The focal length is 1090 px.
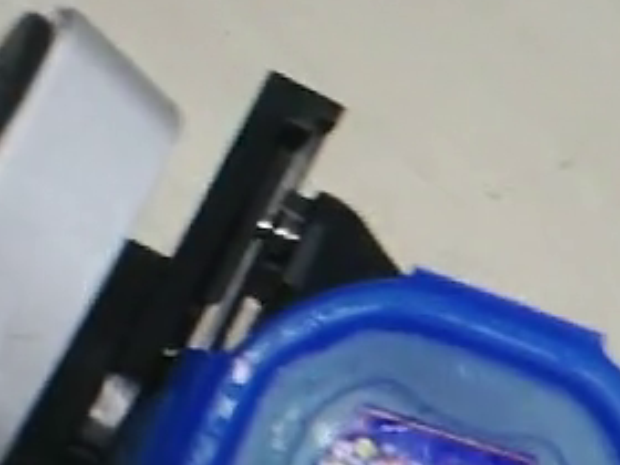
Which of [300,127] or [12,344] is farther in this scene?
[300,127]

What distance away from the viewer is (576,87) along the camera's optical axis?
0.38 metres

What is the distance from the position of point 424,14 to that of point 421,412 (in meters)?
0.24

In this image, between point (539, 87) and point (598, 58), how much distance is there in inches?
0.93

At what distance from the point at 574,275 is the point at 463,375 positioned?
0.20m

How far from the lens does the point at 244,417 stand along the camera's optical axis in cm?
16.7

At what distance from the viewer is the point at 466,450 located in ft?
0.55

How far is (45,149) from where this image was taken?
0.525 ft

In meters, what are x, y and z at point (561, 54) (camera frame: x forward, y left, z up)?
(0.385, -0.087, 0.061)

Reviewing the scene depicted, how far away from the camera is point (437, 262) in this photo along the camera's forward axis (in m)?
0.36

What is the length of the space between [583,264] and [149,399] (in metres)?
0.21

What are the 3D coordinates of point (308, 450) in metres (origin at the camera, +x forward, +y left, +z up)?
(0.168, 0.000, -0.034)

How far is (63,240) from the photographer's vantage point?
0.16 meters

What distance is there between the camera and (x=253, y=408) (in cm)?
16.8

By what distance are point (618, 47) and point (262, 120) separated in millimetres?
217

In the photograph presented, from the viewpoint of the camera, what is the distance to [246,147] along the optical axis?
0.680 feet

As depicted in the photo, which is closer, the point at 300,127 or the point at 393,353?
the point at 393,353

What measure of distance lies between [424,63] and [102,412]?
231 millimetres

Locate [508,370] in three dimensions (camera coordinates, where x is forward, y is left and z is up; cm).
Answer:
(17.3, -3.1, -2.2)

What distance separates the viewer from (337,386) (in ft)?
0.56
